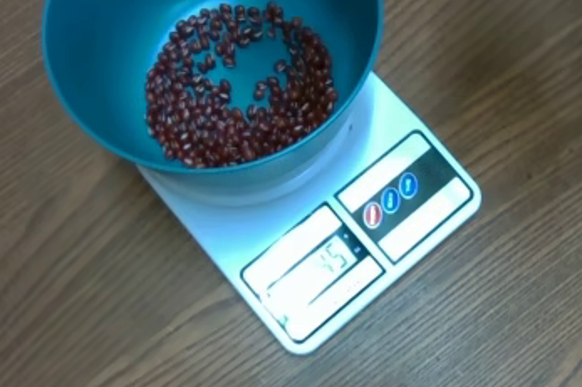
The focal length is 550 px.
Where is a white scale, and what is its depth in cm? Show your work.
Pixel: (316, 237)
Edges: (218, 266), (408, 108)
Apparent size = √((408 − 218)² + (266 − 108)²) = 247 px
Physical size ≈ 15.2 cm
Distance = focal length × physical size / apparent size = 550 × 15.2 / 247 = 33.8 cm
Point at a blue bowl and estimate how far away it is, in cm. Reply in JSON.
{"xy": [118, 4], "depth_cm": 30.6}
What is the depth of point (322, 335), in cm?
31.9
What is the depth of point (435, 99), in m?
0.37
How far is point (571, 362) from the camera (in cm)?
32.7
